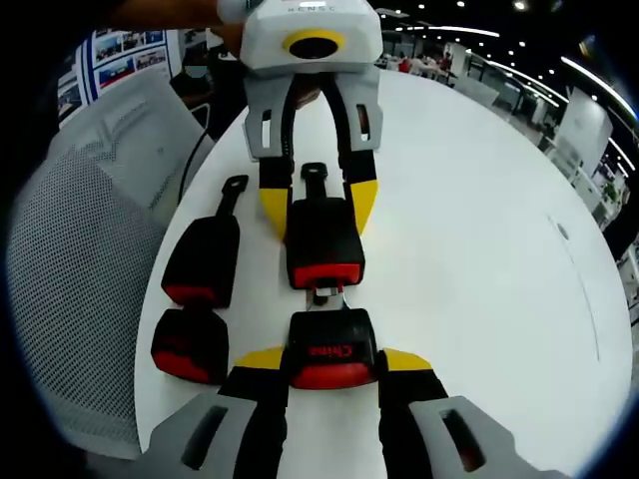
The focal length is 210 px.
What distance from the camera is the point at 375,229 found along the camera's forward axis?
0.617 ft

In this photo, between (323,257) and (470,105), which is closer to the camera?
(323,257)

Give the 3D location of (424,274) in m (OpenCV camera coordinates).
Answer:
(0.082, 0.022, 0.161)

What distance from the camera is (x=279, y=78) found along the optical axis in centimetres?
10.2

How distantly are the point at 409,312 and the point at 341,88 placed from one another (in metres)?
0.166

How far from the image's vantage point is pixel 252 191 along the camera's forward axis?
0.216 metres

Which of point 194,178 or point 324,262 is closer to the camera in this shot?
point 324,262

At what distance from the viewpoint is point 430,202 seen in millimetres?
213

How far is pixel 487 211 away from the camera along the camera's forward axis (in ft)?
0.697

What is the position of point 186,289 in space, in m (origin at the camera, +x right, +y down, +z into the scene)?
(-0.093, 0.028, 0.118)

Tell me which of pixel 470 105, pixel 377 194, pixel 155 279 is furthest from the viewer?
pixel 470 105

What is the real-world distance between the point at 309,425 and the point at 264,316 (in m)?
0.082

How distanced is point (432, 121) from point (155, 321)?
0.594 meters

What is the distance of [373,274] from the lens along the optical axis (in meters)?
0.161

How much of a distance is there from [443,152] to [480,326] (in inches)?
11.18

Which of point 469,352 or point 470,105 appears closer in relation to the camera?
point 469,352

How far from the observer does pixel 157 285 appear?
14.7 cm

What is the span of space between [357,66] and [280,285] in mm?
165

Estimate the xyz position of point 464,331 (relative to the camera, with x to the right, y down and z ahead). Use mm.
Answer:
(109, 66, 132)

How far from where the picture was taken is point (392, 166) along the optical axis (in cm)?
25.1

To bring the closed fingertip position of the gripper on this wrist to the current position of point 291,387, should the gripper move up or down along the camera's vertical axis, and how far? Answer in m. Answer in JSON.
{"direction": "down", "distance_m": 0.027}

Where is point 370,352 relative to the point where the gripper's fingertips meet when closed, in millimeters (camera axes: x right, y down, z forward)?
(20, -5, -23)

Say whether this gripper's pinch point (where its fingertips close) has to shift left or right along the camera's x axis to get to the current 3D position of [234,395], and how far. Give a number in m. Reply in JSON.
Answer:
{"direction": "left", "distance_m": 0.037}

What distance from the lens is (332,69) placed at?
10.0 centimetres

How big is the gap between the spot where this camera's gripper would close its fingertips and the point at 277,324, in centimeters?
4.1

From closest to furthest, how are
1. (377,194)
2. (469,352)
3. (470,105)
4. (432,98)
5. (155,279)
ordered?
(469,352) < (155,279) < (377,194) < (432,98) < (470,105)

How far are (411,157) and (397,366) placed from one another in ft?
0.912
